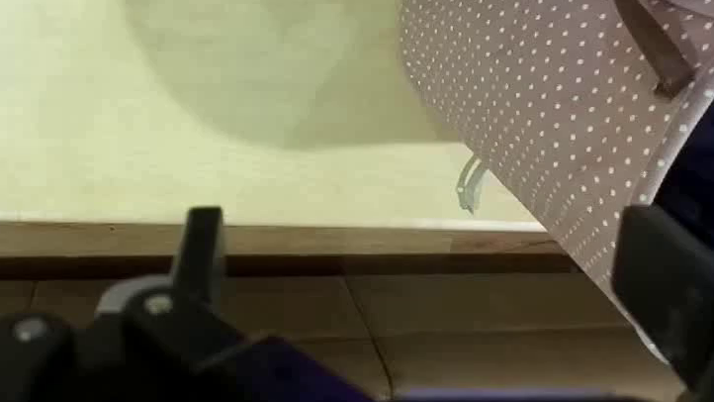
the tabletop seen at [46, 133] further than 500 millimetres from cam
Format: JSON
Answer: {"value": true}
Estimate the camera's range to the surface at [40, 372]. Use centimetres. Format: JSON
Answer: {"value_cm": 9.5}
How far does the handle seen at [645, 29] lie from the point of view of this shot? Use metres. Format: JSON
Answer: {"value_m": 0.533}
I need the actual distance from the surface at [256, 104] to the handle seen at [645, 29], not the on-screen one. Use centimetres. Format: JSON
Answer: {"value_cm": 49.6}
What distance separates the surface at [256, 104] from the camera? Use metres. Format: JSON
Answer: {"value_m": 0.902}
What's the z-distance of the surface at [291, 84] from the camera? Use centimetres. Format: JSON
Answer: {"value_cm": 90.2}
